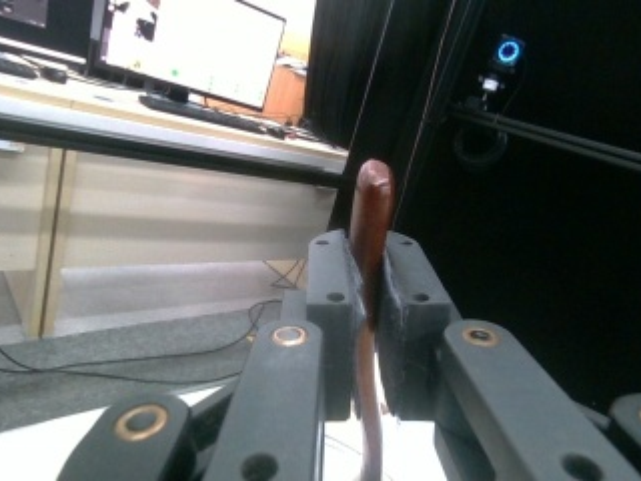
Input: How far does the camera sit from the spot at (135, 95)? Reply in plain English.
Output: The distance between the camera and the spot at (135, 95) comes out to 1.48 m.
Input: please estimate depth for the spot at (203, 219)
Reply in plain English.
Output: From the viewpoint of this photo, the spot at (203, 219) is 1.50 m away.
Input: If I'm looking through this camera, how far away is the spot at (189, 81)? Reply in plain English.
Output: Measured from the camera, the spot at (189, 81) is 1.59 m away.
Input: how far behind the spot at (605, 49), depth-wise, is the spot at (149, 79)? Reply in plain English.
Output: Relative to the camera, the spot at (149, 79) is deeper than the spot at (605, 49) by 0.37 m.
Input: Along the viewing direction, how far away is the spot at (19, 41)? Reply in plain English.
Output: The distance from the camera to the spot at (19, 41) is 1.45 m.
